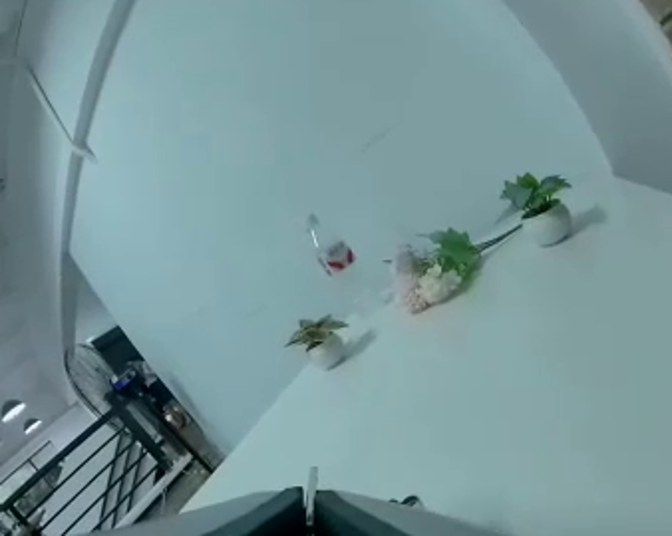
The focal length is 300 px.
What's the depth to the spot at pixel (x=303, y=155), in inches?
About 32.3 inches.
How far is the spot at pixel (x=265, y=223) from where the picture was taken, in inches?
About 37.7 inches.
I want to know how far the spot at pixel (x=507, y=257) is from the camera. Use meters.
About 0.405 meters.
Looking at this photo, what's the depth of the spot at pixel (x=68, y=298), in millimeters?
About 2331 millimeters.
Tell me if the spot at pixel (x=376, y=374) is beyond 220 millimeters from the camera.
Yep.
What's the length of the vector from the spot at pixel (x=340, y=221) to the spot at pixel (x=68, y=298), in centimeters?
About 301.9 centimeters.
